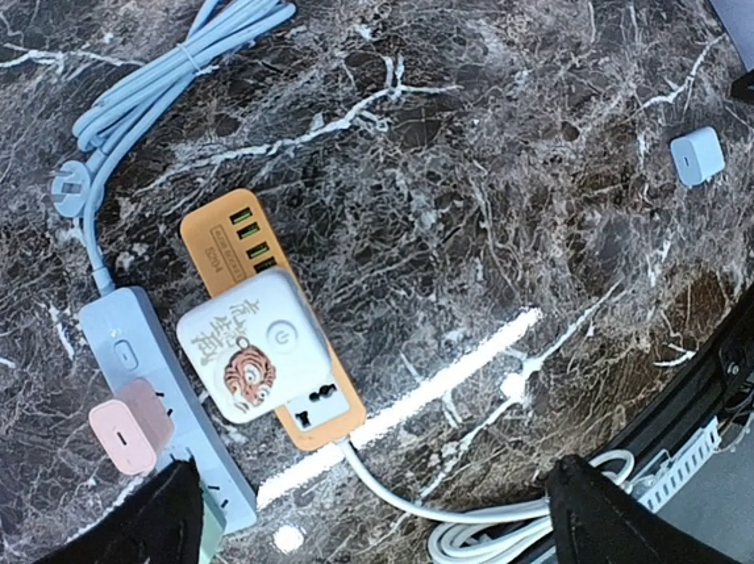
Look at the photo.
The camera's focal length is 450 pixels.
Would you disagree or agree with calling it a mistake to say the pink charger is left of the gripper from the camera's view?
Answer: Disagree.
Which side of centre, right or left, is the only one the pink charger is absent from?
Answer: Right.
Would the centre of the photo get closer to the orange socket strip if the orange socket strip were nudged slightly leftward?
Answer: No.
